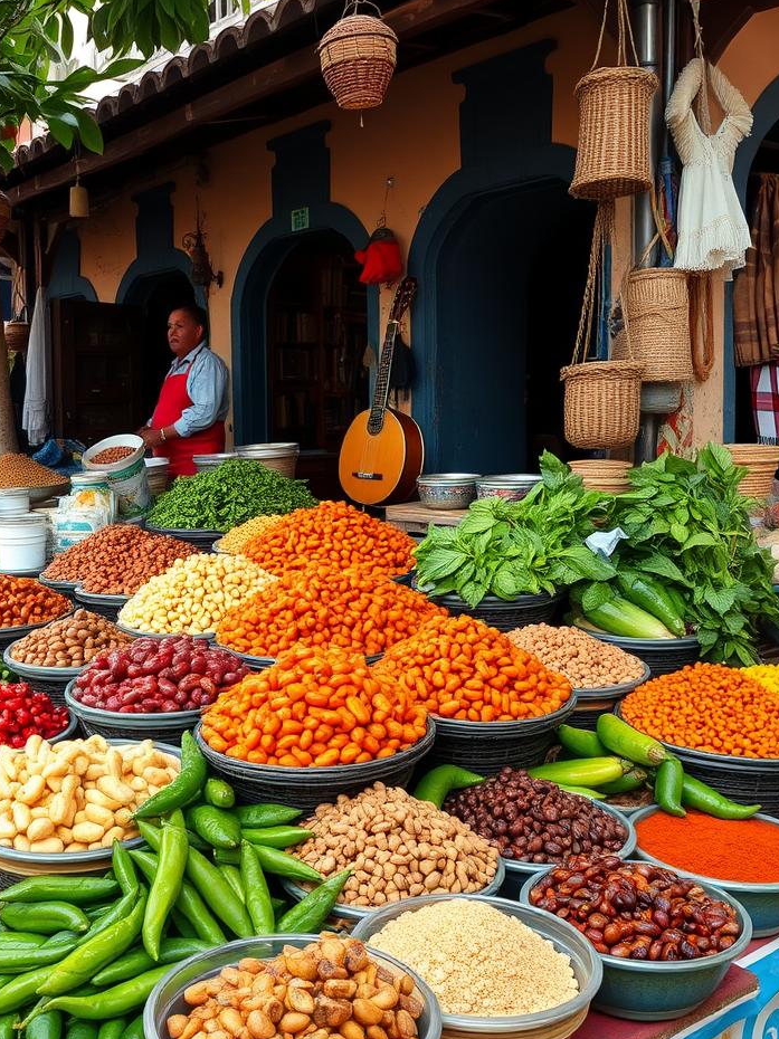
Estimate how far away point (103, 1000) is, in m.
1.56
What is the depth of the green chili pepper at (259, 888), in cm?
180.4
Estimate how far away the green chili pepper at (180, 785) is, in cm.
202.5
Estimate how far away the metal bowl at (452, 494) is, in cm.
469.5
